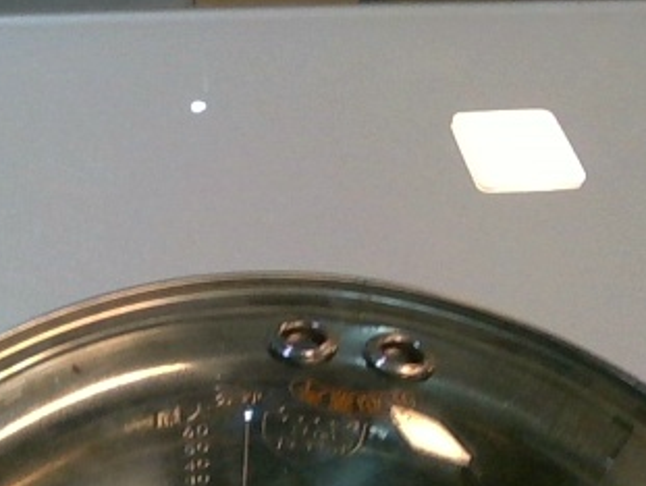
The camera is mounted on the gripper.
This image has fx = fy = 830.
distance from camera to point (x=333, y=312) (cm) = 19.8
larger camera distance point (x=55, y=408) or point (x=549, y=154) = point (x=549, y=154)
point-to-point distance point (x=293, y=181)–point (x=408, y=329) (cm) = 27.6
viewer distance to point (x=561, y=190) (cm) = 48.4
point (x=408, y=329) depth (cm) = 19.6
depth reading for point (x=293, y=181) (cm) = 46.5
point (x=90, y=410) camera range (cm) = 17.8
